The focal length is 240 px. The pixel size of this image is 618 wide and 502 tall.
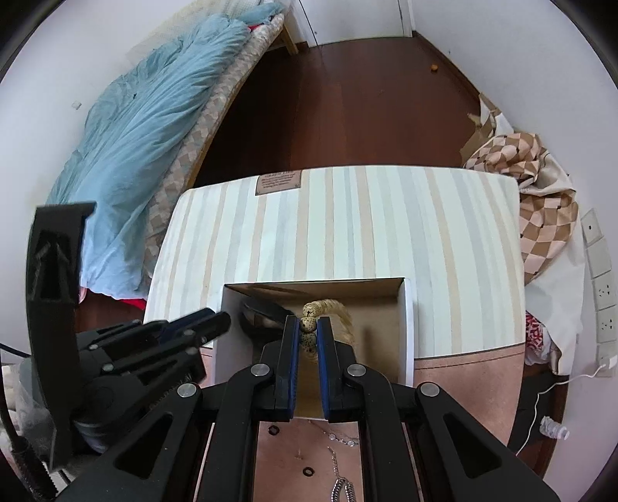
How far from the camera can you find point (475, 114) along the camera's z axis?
2.571ft

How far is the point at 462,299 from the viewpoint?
218 millimetres

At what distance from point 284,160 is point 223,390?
1.03 meters

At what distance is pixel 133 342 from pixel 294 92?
1.51 meters

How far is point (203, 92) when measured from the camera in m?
0.52

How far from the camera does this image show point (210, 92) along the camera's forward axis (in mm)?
556

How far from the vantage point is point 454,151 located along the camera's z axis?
757mm

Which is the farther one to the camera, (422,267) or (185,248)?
(185,248)

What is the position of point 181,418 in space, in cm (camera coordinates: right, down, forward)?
(-3.5, 4.4, 4.9)

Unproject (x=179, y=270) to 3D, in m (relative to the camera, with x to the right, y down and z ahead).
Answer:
(-0.210, 0.013, 0.351)

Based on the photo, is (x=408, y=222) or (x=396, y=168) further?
(x=396, y=168)

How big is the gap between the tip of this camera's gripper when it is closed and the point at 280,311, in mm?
104

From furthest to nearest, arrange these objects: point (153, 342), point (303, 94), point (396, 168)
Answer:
point (303, 94), point (396, 168), point (153, 342)

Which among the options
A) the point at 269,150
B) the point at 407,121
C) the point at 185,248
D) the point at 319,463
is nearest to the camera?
the point at 319,463

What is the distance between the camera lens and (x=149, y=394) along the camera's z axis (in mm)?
76

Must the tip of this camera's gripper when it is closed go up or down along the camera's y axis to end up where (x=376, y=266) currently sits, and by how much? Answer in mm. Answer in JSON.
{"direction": "up", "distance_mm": 32}

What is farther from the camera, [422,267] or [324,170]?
[324,170]

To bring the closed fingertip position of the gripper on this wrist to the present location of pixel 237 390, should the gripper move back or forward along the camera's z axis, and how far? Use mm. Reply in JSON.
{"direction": "back", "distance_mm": 64}

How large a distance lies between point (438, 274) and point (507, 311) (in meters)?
0.10

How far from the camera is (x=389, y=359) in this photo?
221mm

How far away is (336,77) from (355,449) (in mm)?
1648

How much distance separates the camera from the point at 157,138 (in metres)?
0.40

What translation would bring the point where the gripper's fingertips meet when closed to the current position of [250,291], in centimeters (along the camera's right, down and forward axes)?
(-6.0, -0.6, 11.5)

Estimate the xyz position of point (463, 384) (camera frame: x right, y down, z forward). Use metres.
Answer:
(0.165, 0.129, 0.188)

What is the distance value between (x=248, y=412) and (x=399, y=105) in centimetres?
127.5

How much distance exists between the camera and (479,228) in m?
0.23

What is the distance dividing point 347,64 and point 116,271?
170.6cm
